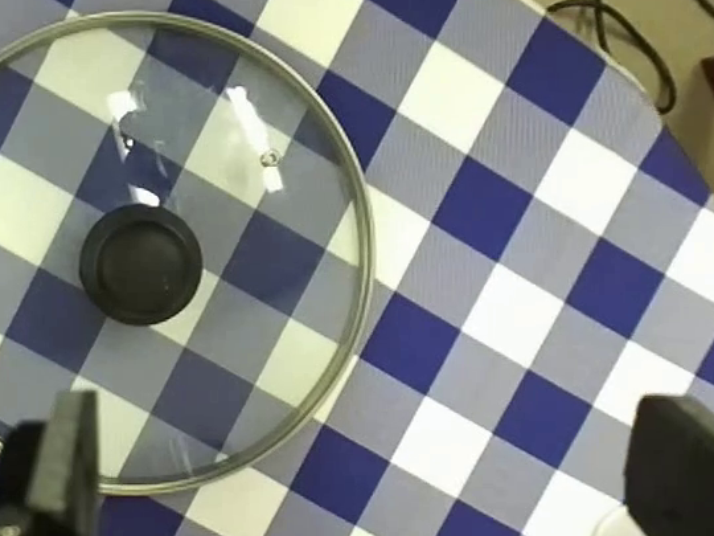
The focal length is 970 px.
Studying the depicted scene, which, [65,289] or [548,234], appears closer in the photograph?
[65,289]

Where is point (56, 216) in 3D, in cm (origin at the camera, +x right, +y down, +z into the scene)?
(-15.6, -2.8, 49.1)

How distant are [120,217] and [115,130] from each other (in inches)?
2.31

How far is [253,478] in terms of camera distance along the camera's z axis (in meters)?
0.523

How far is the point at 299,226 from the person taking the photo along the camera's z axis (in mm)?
520

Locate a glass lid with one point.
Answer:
(139, 265)

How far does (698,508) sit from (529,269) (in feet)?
1.341

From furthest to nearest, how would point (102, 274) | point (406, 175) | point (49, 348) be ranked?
point (406, 175)
point (49, 348)
point (102, 274)

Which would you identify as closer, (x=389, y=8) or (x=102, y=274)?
(x=102, y=274)

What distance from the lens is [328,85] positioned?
0.523 metres

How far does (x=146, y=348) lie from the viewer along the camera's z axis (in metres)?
0.504

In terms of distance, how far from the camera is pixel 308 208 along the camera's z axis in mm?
521

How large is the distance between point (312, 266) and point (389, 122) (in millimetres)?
86

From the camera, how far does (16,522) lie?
0.108 metres

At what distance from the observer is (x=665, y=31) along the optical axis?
1379 millimetres

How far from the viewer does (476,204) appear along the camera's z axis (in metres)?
0.545

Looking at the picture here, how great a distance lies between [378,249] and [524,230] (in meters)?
0.080

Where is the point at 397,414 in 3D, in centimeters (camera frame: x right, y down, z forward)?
(2.1, 8.1, 54.2)
